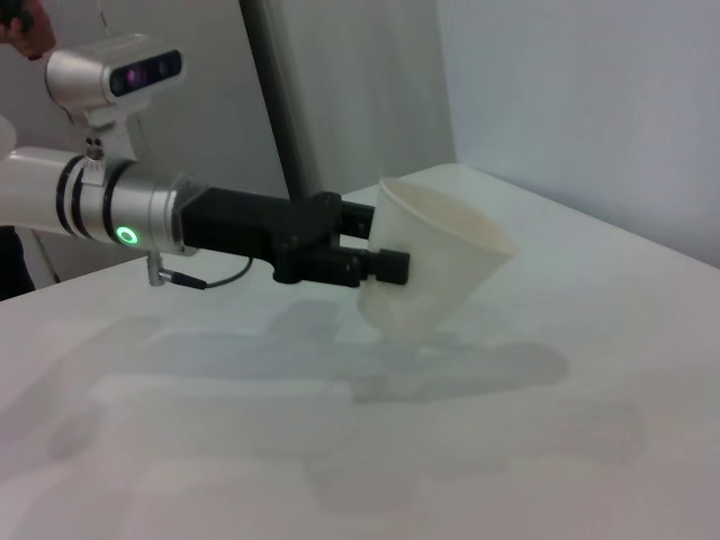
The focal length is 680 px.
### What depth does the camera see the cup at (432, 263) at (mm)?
Approx. 399 mm.

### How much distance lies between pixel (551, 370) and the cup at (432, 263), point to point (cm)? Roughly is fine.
Approx. 13 cm.

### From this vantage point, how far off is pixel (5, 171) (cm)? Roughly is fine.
Approx. 41 cm.

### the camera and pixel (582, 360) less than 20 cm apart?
No.

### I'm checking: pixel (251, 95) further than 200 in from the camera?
No.

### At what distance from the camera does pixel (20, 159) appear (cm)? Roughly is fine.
Approx. 41 cm.

